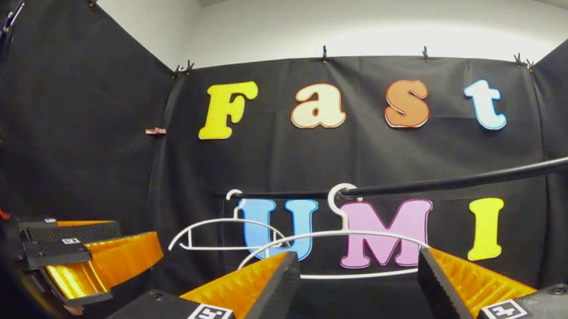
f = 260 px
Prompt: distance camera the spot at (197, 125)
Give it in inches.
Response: Roughly 45.8in.

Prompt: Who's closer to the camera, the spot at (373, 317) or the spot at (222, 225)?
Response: The spot at (373, 317).

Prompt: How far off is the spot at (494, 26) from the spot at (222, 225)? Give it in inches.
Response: Roughly 89.9in.

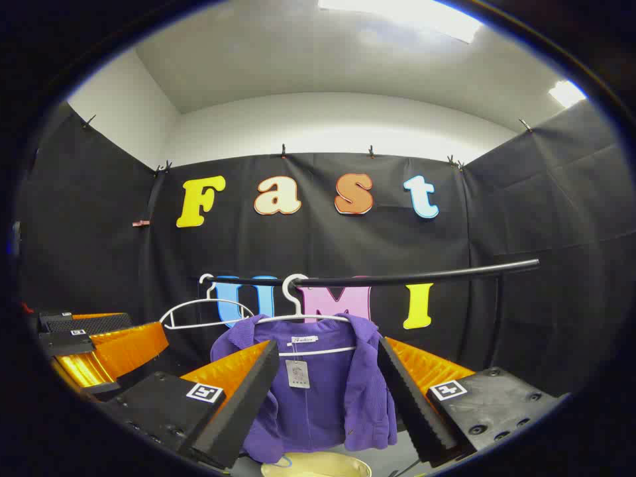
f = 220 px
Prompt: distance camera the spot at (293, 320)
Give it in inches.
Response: Roughly 31.5in.

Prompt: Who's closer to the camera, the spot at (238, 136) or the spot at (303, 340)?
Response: The spot at (303, 340).

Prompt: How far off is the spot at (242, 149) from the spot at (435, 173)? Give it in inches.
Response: Roughly 54.0in.

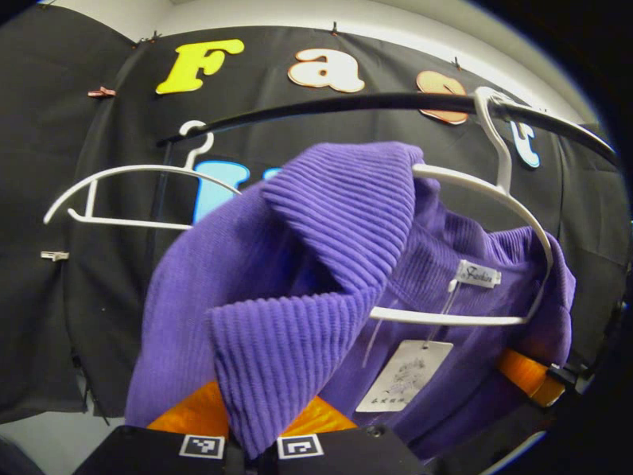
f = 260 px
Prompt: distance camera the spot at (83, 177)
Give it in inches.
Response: Roughly 22.7in.

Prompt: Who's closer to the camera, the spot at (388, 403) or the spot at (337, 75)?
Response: The spot at (388, 403).

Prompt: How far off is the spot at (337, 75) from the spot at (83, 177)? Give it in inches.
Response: Roughly 36.8in.

